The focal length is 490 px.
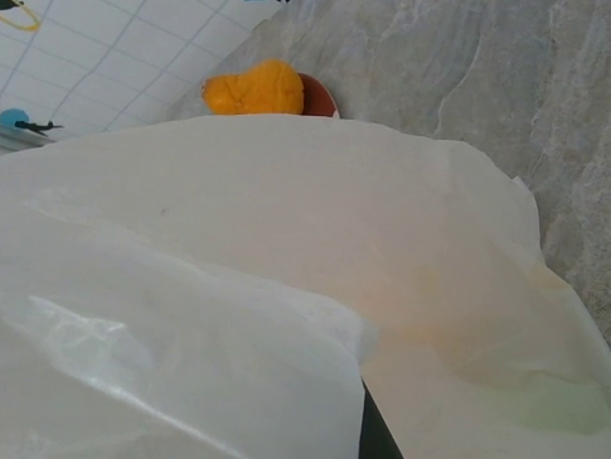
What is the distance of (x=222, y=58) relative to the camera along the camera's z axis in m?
0.649

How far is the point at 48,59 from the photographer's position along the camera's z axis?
0.668 metres

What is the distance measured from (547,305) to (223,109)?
0.291 metres

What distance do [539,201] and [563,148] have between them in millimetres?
30

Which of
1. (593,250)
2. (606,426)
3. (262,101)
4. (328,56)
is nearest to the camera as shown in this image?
(606,426)

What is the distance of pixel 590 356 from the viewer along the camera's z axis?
20.7 centimetres

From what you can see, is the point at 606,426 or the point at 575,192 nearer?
the point at 606,426

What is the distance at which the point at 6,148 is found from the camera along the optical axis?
843 mm

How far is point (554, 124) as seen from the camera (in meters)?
0.253

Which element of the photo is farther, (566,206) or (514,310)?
(566,206)

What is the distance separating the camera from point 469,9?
0.317 m

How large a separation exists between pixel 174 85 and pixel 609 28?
591mm

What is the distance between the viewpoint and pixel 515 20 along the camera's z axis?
286mm

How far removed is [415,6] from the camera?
0.359 meters

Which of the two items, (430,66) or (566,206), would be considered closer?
(566,206)

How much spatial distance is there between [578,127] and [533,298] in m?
0.095

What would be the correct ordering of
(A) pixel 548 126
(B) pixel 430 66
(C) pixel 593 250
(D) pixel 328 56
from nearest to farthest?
(C) pixel 593 250, (A) pixel 548 126, (B) pixel 430 66, (D) pixel 328 56

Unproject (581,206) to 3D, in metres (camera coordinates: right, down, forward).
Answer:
(0.134, -0.011, 0.233)

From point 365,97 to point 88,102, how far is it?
54.8cm

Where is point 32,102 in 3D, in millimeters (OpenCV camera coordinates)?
(-422, -196, 770)

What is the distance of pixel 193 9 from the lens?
0.569m

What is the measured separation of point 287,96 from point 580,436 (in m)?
0.313

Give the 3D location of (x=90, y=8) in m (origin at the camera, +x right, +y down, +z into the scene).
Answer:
(-0.251, -0.258, 0.575)
